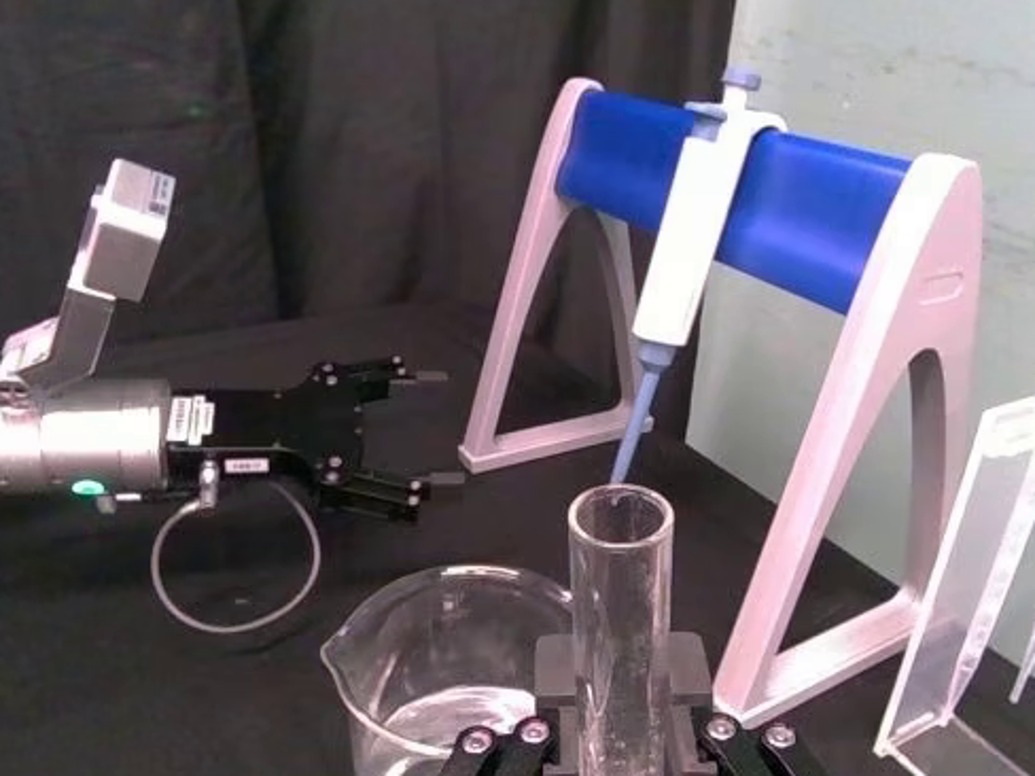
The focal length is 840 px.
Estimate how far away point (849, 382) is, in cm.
35.1
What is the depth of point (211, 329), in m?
0.82
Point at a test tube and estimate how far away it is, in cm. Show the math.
Location: (622, 732)
Edges: (575, 656), (667, 656)
Size in the image = 667 - 575 = 92 px
Physical size ≈ 1.5 cm
Distance from the camera = focal length * physical size / size in the image = 840 * 1.5 / 92 = 13.7 cm
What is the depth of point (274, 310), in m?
0.84
